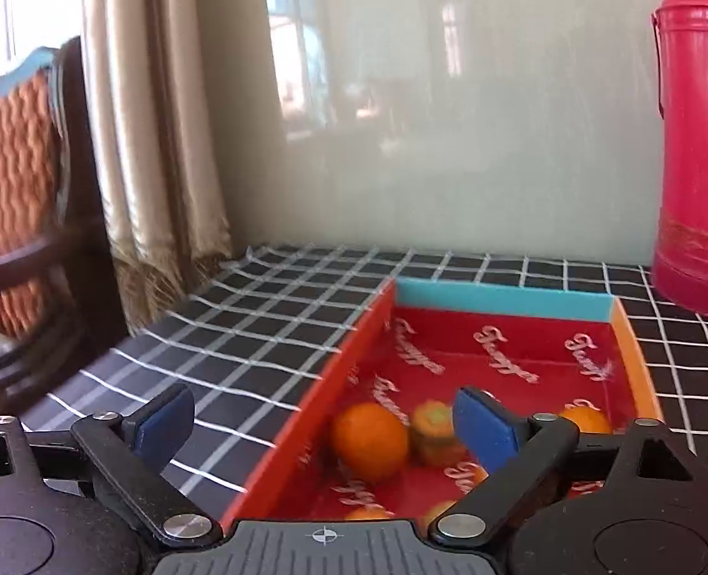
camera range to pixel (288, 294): 46.6 cm
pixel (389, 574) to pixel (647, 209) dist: 53.8 cm
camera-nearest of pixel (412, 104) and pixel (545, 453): pixel (545, 453)
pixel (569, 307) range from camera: 29.4 cm
